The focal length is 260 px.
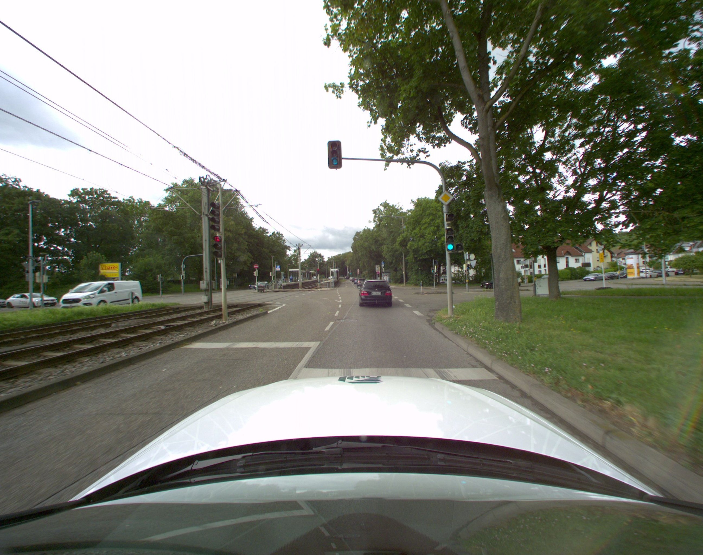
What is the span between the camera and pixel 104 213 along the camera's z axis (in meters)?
44.4

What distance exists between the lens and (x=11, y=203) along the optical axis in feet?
121

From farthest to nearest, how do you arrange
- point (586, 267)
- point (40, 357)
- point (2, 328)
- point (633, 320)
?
point (586, 267) → point (2, 328) → point (633, 320) → point (40, 357)

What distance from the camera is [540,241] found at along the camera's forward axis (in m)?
9.56

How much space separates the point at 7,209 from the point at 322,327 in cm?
5527

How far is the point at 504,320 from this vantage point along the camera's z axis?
265 inches

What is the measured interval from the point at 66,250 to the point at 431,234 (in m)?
53.0

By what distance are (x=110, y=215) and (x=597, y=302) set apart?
63.2 metres

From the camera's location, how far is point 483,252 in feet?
117

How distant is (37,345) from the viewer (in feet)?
22.2

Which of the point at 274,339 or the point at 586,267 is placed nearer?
the point at 274,339

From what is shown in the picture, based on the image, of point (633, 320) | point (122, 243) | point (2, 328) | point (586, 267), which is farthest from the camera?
point (586, 267)

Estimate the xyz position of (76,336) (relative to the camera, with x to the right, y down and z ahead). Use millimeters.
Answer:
(-8539, 1815, 8027)

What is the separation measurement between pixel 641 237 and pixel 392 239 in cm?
3563

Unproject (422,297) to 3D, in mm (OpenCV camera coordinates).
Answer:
(4972, 1614, 19627)

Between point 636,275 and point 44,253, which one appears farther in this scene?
point 636,275

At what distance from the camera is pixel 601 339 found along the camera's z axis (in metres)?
4.84

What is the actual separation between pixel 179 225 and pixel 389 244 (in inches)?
1491

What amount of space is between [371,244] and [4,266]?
5709 centimetres

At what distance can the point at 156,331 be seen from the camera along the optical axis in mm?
7615

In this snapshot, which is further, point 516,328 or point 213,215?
point 213,215

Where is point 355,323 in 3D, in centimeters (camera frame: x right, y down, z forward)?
(-2, 162, 911)

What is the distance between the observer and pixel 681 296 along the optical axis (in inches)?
400
